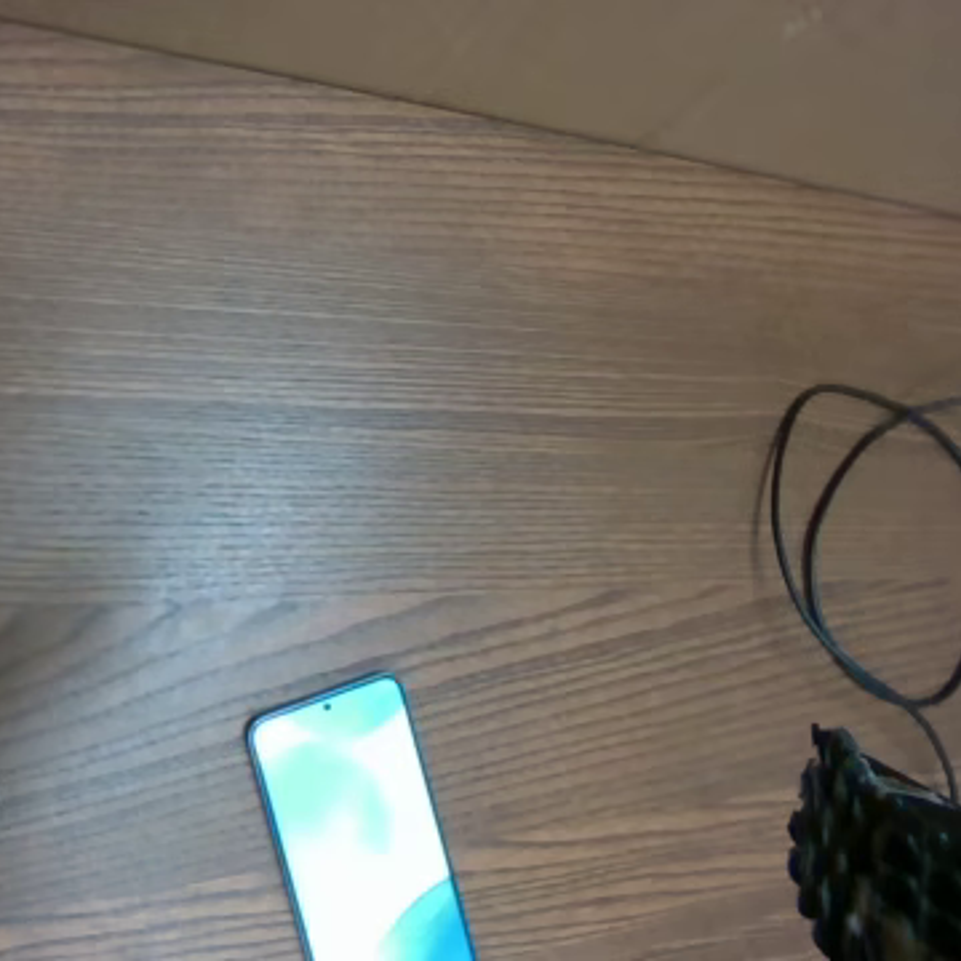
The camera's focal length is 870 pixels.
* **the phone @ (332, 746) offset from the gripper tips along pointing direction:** 22.8 cm
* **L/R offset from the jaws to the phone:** left: 2.9 cm
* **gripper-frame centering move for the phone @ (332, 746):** left: 2.9 cm, then down: 20.6 cm
